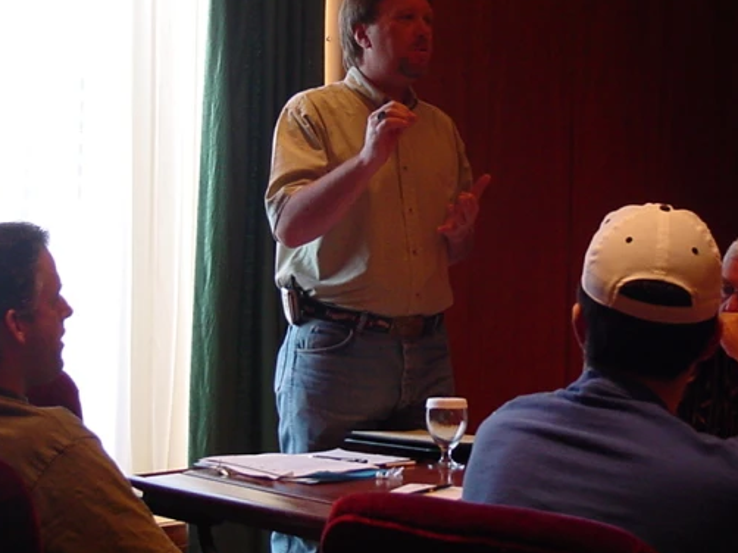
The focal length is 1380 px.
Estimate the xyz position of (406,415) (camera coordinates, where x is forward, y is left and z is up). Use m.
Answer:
(3.17, -0.09, -0.32)

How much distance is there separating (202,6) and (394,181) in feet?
3.66

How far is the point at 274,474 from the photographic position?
2.42 m

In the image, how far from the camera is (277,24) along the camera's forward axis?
4121 mm

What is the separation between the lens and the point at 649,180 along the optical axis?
5.42 m

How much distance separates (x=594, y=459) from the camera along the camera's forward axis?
1.49 m

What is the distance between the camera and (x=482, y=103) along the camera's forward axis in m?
4.74

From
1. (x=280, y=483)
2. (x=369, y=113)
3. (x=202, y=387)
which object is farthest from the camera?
(x=202, y=387)

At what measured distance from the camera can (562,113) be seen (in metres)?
5.04

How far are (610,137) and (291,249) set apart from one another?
7.66 feet

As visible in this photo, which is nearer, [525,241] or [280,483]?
[280,483]

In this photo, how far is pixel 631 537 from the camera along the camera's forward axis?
1.24 metres

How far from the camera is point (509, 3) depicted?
483 cm

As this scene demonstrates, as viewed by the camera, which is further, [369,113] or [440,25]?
[440,25]

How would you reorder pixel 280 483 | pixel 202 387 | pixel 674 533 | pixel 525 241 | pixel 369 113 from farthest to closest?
pixel 525 241, pixel 202 387, pixel 369 113, pixel 280 483, pixel 674 533

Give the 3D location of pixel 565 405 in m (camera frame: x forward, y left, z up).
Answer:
(1.58, -0.22, -0.15)

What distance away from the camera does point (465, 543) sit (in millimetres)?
1275

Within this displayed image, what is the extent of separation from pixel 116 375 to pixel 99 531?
2182 mm

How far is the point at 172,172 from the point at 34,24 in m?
0.60

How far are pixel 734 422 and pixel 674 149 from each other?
2.91m

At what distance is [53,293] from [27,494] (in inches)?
17.0

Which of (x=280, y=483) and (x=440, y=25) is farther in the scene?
(x=440, y=25)

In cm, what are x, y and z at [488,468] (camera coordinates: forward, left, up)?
(160, -14, -22)
